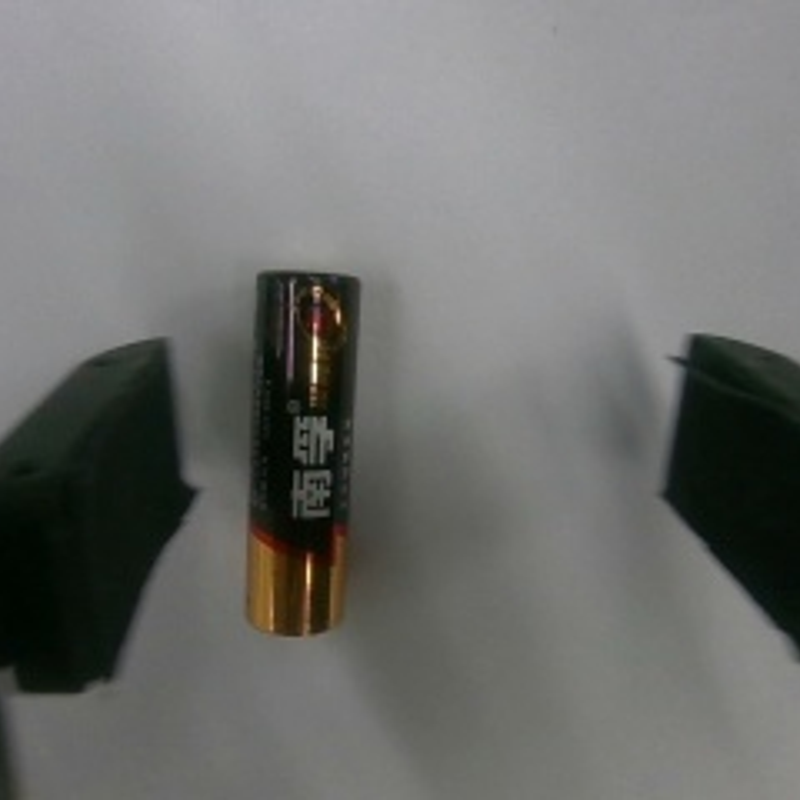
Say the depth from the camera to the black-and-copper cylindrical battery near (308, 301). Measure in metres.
0.09 metres
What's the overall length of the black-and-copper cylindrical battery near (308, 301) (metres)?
0.05 metres
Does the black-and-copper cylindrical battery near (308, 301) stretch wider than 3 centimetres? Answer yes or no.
no
